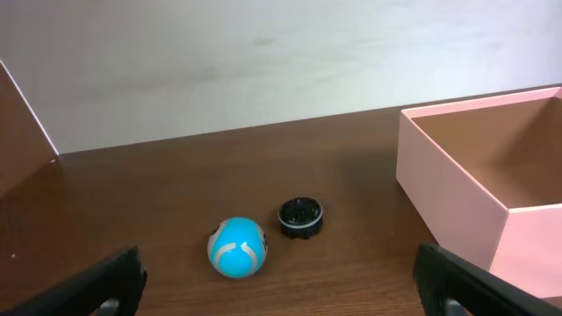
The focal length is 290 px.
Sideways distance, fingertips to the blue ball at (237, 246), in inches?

left: 1.6 in

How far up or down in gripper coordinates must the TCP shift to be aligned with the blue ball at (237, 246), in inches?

down: 4.8 in

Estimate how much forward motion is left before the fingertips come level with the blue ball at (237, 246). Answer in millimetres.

roughly 135 mm

